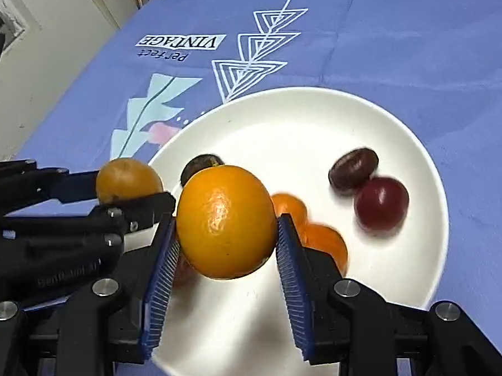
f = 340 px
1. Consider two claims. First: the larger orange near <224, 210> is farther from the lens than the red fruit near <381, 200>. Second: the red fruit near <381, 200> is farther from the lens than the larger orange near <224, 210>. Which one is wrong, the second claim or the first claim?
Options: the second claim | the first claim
the first claim
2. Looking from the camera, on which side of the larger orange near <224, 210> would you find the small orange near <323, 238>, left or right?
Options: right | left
right
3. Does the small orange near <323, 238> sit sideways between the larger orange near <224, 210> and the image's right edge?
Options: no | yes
yes
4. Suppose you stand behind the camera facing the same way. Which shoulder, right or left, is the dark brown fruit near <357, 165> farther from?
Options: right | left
left
